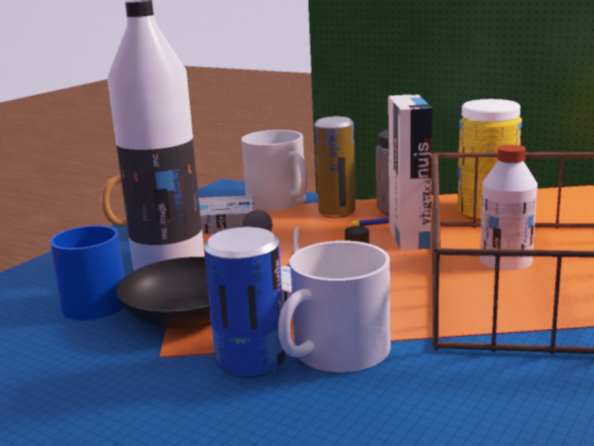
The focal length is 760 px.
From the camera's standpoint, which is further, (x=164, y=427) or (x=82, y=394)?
(x=82, y=394)

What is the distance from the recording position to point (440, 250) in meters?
0.671

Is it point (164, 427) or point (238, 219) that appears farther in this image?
point (238, 219)

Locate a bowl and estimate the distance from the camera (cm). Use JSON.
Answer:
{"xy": [168, 293], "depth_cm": 83.6}

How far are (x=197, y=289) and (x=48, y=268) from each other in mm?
222

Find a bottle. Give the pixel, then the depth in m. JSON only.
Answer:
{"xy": [154, 142], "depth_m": 0.844}

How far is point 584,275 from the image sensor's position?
843mm

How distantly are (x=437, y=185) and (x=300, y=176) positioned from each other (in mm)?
305

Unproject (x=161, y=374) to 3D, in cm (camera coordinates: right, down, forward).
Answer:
(-12.3, 13.9, 69.3)

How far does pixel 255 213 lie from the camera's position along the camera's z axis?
979 millimetres

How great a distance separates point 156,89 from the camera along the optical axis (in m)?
0.826

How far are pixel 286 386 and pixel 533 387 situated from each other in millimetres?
212

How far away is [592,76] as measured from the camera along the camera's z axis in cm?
118.1

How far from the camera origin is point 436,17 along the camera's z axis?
1.294 metres

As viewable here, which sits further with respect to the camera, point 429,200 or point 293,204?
point 293,204

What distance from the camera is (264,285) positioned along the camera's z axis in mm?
649

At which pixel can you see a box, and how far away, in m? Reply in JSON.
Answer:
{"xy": [410, 171], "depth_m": 0.902}

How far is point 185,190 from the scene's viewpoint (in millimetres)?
879

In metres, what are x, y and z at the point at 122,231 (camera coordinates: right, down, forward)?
(-0.243, 0.012, 1.056)

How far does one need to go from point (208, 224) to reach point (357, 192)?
53.8 centimetres
